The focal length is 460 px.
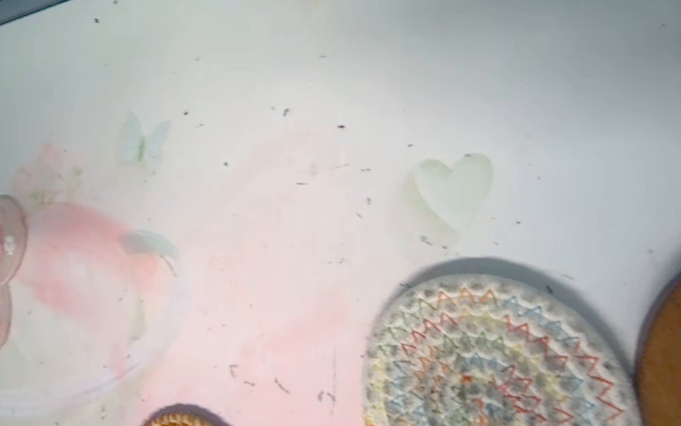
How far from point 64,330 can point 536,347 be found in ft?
0.964

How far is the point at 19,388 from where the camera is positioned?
0.317 m

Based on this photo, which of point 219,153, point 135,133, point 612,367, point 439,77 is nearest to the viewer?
point 612,367

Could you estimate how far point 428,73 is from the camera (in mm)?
237

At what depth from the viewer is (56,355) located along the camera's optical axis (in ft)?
1.004

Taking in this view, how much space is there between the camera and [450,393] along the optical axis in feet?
0.725

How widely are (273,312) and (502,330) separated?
11.1 centimetres

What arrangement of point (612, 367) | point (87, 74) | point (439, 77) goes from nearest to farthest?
point (612, 367) → point (439, 77) → point (87, 74)

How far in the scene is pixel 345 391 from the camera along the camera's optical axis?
0.779 ft

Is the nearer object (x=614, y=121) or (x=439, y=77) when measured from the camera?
(x=614, y=121)

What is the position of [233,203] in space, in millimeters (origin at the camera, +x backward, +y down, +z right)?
(-267, -5, -65)

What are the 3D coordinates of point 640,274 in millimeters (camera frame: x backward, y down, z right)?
(-206, 22, 113)

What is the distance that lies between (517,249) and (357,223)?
0.235 feet

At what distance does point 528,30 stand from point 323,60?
97 millimetres

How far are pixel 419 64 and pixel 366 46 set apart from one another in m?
0.030

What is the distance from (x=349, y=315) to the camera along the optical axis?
240 mm

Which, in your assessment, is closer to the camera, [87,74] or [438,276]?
[438,276]

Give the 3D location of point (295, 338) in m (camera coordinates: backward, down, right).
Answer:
(-0.248, 0.062, -0.026)

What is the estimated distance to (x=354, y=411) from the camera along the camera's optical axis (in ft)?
0.772

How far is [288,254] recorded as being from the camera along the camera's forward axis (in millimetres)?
253

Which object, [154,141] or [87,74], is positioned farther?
[87,74]

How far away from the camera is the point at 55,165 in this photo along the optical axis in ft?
1.051

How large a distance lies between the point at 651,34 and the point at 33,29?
40.9cm
